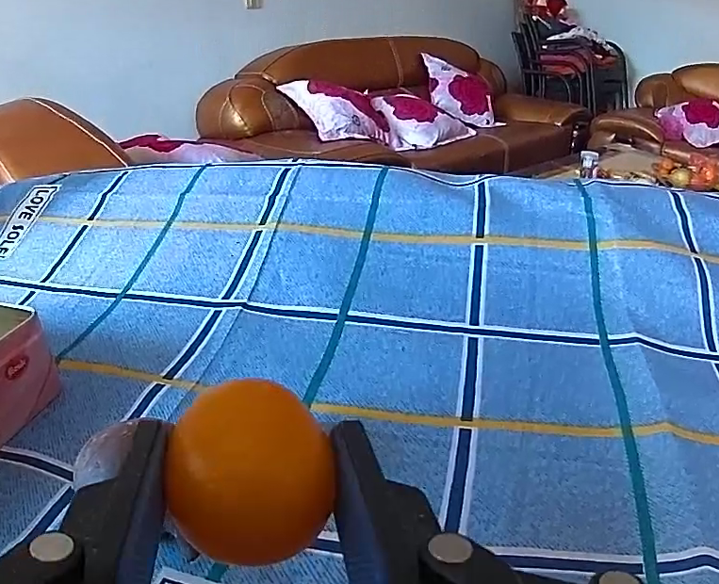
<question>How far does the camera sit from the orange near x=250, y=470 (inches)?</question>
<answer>4.0 in</answer>
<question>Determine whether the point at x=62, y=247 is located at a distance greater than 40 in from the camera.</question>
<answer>no</answer>
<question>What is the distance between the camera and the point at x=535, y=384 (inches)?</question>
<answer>11.1 in</answer>
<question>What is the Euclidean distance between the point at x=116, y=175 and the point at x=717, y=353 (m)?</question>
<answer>0.491 m</answer>
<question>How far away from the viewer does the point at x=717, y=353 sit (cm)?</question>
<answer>30.0 cm</answer>
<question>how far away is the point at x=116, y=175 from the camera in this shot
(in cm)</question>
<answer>47.9 cm</answer>
